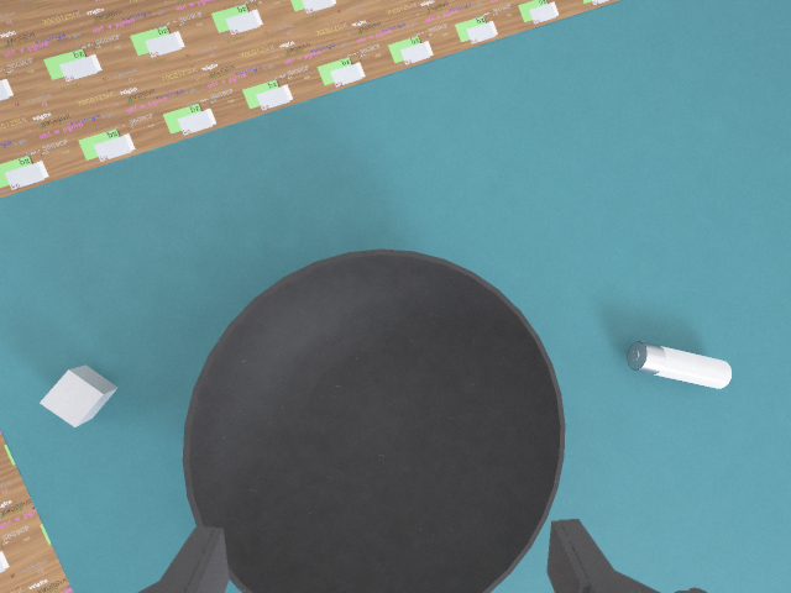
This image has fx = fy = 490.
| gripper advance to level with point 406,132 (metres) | 0.24 |
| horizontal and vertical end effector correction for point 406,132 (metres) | 0.01 right and 0.12 up |
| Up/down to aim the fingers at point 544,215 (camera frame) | up |
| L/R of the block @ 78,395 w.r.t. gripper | left |
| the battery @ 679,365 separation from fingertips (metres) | 0.29 |
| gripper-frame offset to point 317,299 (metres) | 0.04 left, 0.02 up and 0.17 forward |
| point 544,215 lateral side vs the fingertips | right |
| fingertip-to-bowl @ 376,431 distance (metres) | 0.19 |
